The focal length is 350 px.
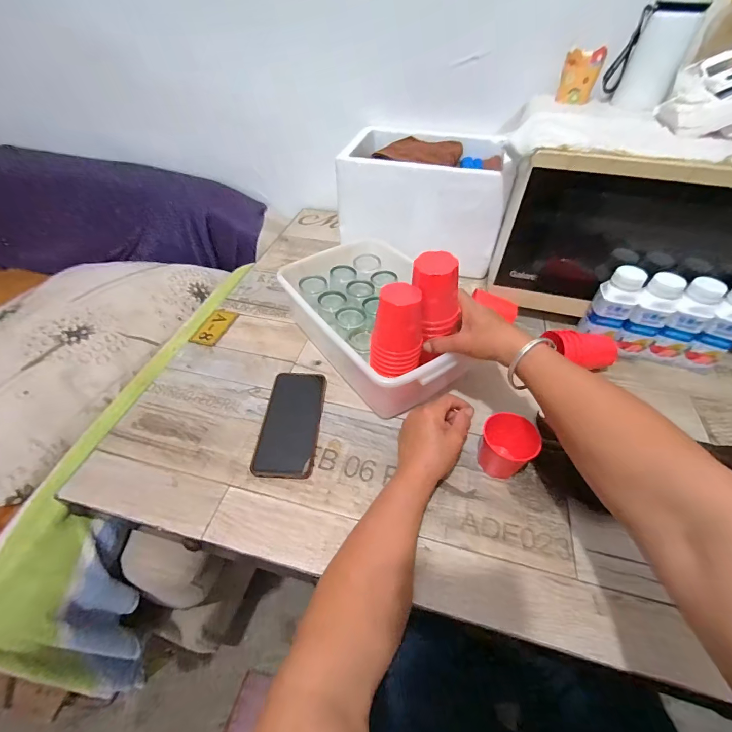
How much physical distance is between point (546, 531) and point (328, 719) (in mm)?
281

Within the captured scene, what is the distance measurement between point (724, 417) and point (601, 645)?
1.259ft

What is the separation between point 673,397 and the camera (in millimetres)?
528

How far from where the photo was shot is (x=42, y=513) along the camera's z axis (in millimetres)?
436

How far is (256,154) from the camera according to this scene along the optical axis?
0.910 m

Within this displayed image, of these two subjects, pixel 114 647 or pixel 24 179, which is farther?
pixel 24 179

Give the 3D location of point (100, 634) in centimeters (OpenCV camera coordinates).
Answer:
(-35.7, 36.0, 46.6)

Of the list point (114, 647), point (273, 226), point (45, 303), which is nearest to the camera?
point (114, 647)

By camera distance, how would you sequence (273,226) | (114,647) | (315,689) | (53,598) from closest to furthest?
(315,689) → (53,598) → (114,647) → (273,226)

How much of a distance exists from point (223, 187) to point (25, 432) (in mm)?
709

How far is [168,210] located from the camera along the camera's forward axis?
0.943 metres

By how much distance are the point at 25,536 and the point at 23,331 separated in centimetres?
41.5

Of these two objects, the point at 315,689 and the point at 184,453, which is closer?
the point at 315,689

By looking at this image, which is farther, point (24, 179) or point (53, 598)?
point (24, 179)

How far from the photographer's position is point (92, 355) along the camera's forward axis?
0.595m

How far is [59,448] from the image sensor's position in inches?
19.54

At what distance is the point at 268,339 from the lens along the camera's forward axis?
0.607 metres

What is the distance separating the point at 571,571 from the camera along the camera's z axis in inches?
14.55

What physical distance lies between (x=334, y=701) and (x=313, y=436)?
272 mm

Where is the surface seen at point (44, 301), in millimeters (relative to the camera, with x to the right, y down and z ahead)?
(-664, -133, 720)

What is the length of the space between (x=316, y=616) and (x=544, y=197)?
57.6cm

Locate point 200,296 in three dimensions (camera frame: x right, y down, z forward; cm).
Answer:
(-39.0, -16.5, 82.5)

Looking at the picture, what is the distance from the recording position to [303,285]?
58.1 centimetres
